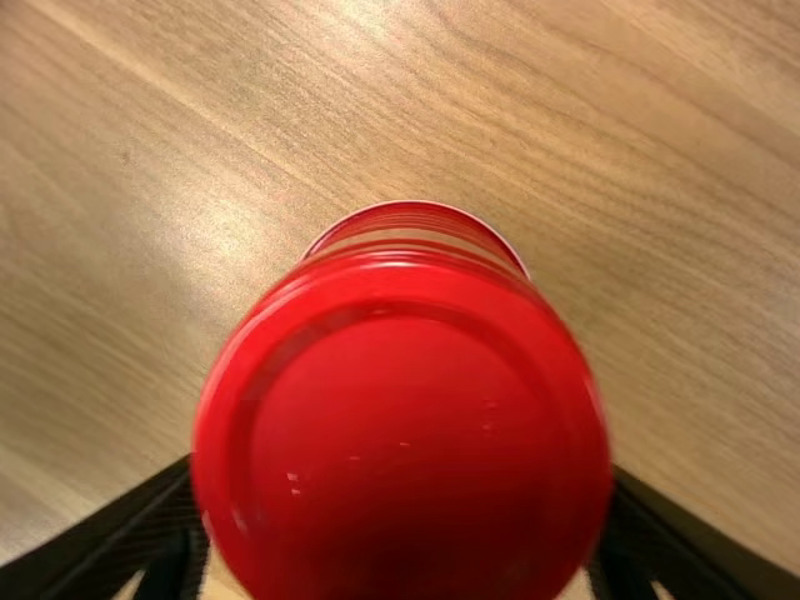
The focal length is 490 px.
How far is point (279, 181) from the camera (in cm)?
17.8
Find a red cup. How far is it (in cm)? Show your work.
Position in the image: (401, 443)
Edges: (201, 400), (598, 400)
Size in the image = 598 - 201 = 397 px
True size ≈ 5.8 cm
Depth = focal length · true size / size in the image = 490 · 5.8 / 397 = 7.2 cm
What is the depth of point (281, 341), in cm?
6.9
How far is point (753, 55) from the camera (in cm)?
16.5
